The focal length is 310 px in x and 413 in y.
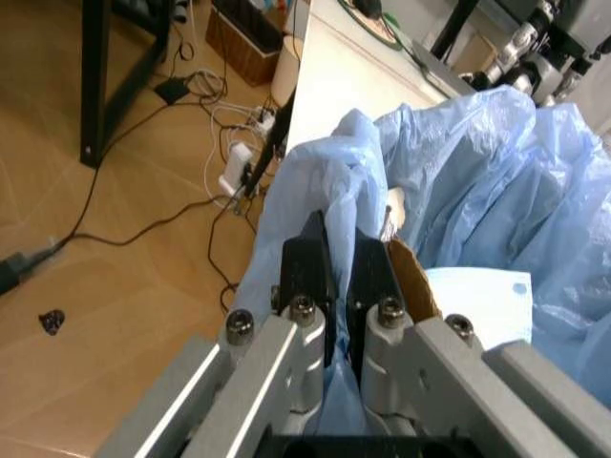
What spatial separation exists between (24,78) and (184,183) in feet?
2.057

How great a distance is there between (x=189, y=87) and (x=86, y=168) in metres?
0.657

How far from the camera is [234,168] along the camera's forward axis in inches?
50.61

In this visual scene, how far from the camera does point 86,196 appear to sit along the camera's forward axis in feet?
3.325

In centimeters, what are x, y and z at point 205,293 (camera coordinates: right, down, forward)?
(-34.2, 16.1, 105.3)

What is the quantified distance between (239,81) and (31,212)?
1.203 meters

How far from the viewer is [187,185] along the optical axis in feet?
4.100

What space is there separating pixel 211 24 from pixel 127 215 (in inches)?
45.53

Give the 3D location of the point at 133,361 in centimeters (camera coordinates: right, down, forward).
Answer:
(-47.7, 27.0, 84.3)

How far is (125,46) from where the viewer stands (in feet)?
4.917

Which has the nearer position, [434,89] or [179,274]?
[434,89]

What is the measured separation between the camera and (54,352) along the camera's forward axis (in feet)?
2.513

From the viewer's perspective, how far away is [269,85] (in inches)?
78.04

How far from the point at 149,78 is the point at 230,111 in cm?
39.7

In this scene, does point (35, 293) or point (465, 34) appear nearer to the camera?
point (35, 293)

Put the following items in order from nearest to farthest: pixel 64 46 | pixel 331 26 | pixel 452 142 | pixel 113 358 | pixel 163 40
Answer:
pixel 452 142
pixel 331 26
pixel 113 358
pixel 64 46
pixel 163 40

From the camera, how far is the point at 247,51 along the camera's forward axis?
179.9 centimetres

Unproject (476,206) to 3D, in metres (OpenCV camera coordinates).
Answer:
(0.120, -0.013, 0.215)

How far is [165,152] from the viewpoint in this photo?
4.203ft

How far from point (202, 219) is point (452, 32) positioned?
5.108 feet

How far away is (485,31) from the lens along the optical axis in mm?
2232

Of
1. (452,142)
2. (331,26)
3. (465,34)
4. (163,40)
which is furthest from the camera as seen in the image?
(465,34)

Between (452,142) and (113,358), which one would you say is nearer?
(452,142)
